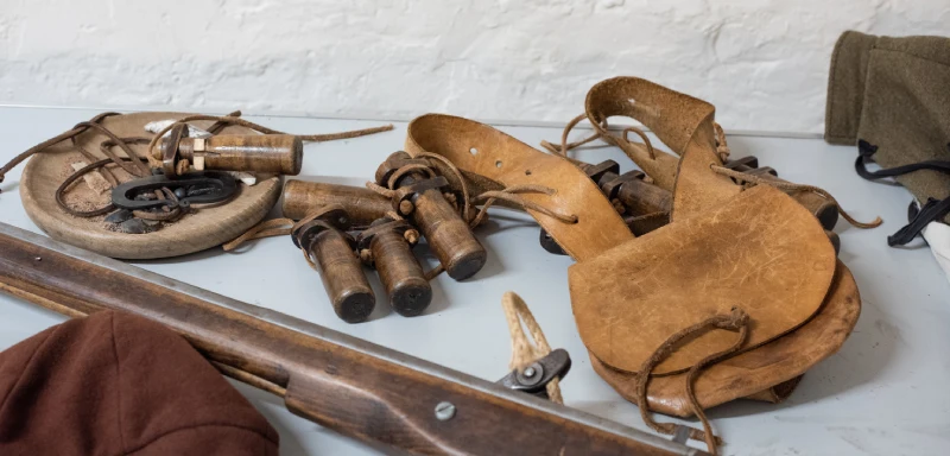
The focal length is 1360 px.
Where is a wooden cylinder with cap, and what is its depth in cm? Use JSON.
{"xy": [244, 152], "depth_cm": 99.9}
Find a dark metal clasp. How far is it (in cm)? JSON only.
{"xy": [178, 187], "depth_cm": 100.2}
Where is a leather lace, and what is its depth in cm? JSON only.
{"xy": [793, 188], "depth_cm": 97.1}
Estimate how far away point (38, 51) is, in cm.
125.5
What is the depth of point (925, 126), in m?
1.08
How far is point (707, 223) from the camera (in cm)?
91.5
